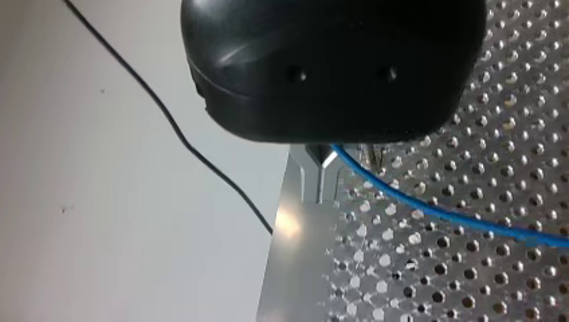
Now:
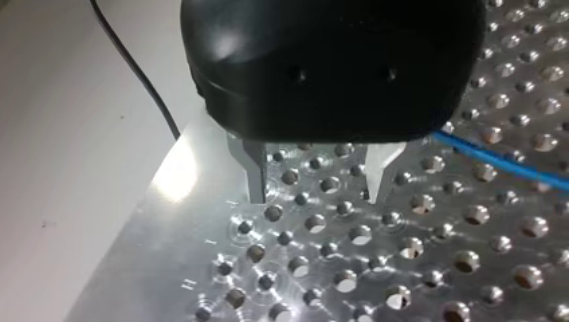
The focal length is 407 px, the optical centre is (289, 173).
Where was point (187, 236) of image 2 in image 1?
[304, 302]
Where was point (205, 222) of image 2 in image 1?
[313, 291]
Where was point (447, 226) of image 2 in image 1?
[456, 282]
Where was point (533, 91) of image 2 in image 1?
[497, 185]
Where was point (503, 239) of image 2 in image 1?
[487, 287]
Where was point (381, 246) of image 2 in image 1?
[422, 297]
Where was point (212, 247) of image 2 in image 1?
[323, 307]
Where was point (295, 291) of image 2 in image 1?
out of view
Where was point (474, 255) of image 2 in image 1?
[472, 298]
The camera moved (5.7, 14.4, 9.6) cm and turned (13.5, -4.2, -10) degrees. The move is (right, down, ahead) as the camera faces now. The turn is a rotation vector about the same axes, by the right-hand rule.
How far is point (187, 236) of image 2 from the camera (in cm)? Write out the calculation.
Same point in image 1: (304, 302)
Lens distortion: small
Without the rotation = (304, 302) rotated by (-13.5, 4.2, 10) degrees = (303, 422)
Shift in y = 422 − 236 = 186 px
Pixels from centre = 422 − 173 = 249 px
Depth = (focal length × move down − pixels from centre × move ahead) ÷ shift = (407 × 14.4 − 249 × 9.6) ÷ 186 = (5860.8 − 2390.4) ÷ 186 = 3470.4 ÷ 186 = 18.7 cm
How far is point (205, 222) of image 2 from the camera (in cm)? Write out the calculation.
Same point in image 1: (313, 291)
Lens distortion: small
Without the rotation = (313, 291) rotated by (-13.5, 4.2, 10) degrees = (315, 411)
Shift in y = 411 − 222 = 189 px
Pixels from centre = 411 − 173 = 238 px
Depth = (focal length × move down − pixels from centre × move ahead) ÷ shift = (407 × 14.4 − 238 × 9.6) ÷ 189 = (5860.8 − 2284.8) ÷ 189 = 3576 ÷ 189 = 18.9 cm
